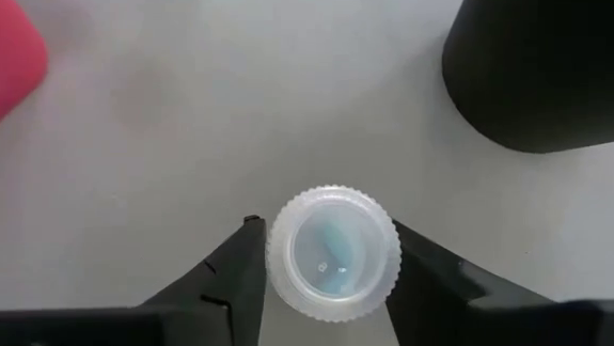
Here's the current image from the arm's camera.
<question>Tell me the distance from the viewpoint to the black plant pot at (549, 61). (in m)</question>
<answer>0.104 meters</answer>
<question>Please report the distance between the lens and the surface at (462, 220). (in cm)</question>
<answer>15.2 centimeters</answer>
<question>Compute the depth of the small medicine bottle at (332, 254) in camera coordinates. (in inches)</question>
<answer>3.4 inches</answer>
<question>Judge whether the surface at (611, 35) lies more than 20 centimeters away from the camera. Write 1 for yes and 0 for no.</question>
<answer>0</answer>
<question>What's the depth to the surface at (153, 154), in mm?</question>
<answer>145 millimeters</answer>
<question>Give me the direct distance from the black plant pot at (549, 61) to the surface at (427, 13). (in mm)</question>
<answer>90 millimeters</answer>
